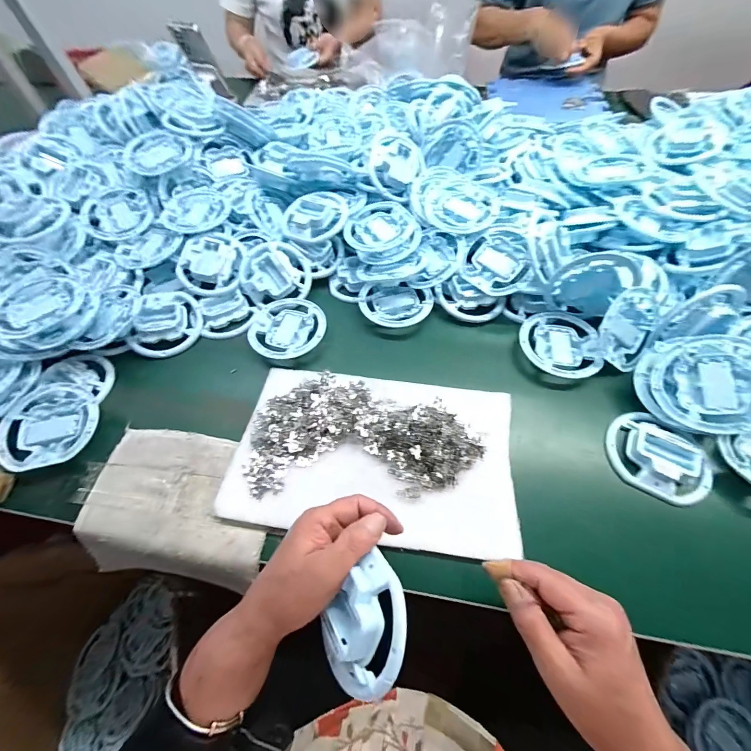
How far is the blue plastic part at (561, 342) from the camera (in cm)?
44.0
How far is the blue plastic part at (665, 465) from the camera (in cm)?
36.5
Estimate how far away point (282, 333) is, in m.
0.459
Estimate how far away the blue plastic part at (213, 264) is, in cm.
50.3
